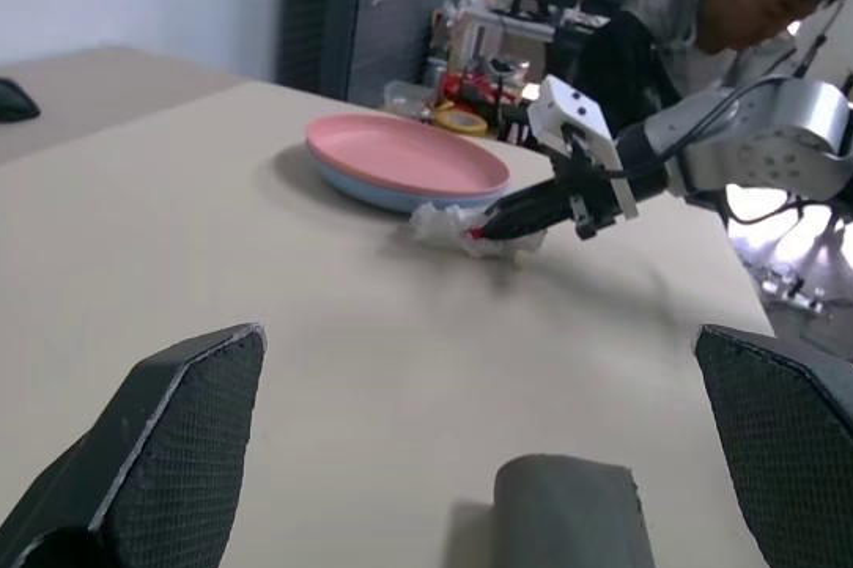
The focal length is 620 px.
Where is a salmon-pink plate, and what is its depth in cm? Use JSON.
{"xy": [392, 153], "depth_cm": 64.2}
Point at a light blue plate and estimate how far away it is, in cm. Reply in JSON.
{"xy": [381, 197], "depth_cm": 51.1}
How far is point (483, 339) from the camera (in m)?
0.38
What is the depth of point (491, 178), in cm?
59.6
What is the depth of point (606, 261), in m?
0.52
